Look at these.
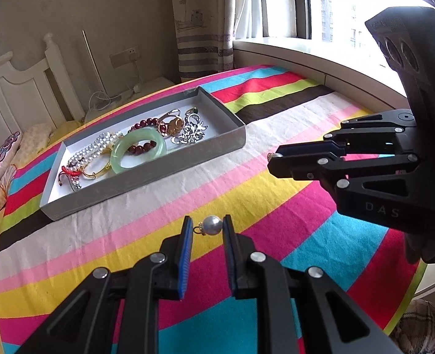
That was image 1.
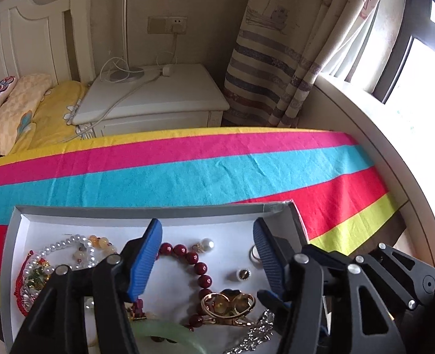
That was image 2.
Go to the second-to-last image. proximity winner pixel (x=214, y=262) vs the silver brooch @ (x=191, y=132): pixel (x=214, y=262)
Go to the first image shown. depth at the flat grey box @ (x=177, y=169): 22 centimeters
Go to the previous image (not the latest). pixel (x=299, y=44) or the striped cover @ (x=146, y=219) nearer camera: the striped cover @ (x=146, y=219)
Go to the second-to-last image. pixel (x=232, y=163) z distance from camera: 23 centimeters
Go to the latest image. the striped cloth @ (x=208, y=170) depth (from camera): 23 centimeters
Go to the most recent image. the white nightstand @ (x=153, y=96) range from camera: 57 centimeters
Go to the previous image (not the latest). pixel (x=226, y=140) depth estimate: 22 centimeters
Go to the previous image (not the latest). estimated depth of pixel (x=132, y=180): 20 centimeters
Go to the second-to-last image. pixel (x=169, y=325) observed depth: 11 centimeters
